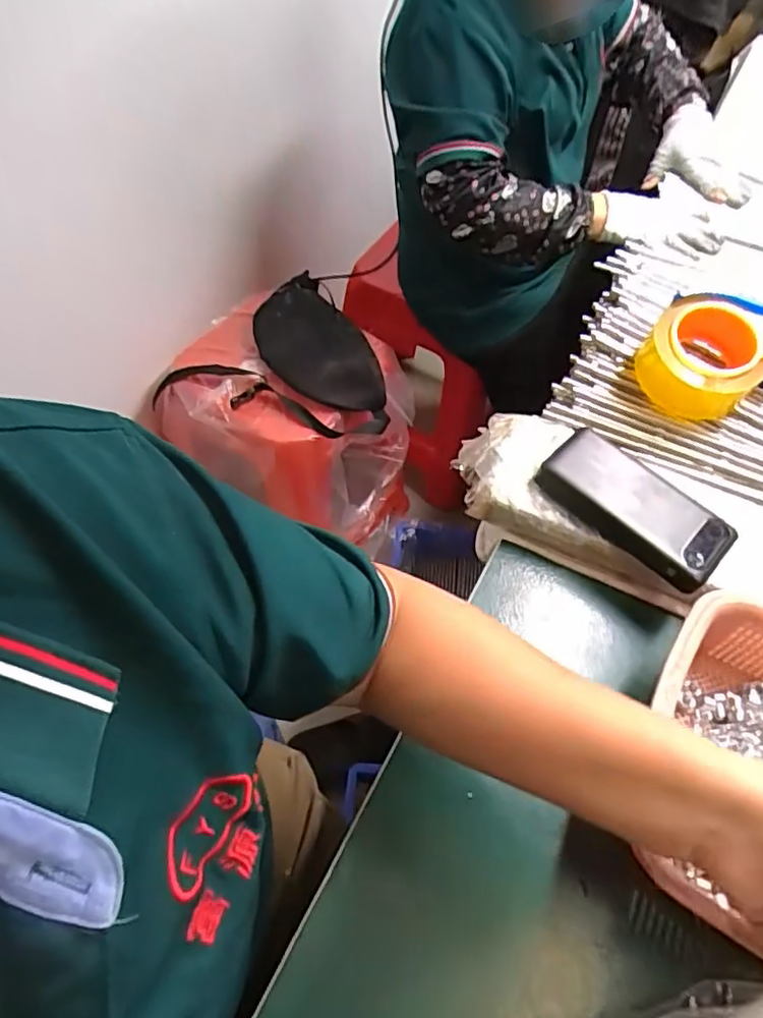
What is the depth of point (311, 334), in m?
0.917
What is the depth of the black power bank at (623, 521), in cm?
51.0
